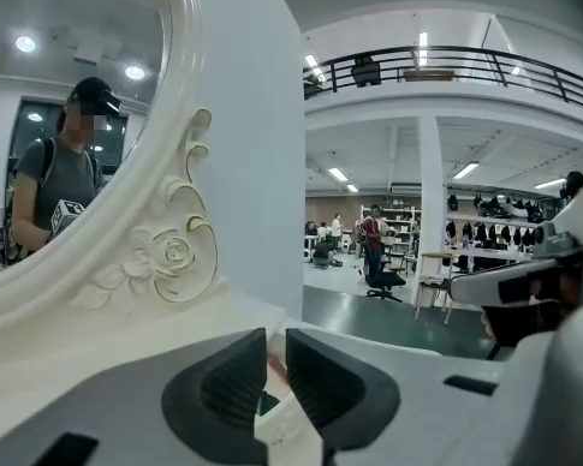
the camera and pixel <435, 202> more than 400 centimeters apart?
no
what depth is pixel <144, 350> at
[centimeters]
The range from the camera to pixel <144, 350> is 14.4 centimeters.
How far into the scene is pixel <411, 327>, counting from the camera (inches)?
The z-distance from the camera to pixel <411, 327> is 61.0 inches.
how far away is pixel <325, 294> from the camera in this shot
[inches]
The estimated depth of pixel <325, 294> from the camera is 96.1 inches.
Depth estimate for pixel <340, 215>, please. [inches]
The depth of pixel <340, 215> is 177.7 inches.
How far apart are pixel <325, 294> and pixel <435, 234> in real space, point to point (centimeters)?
Pixel <325, 294> and pixel <435, 234> are 157.8 centimeters apart.
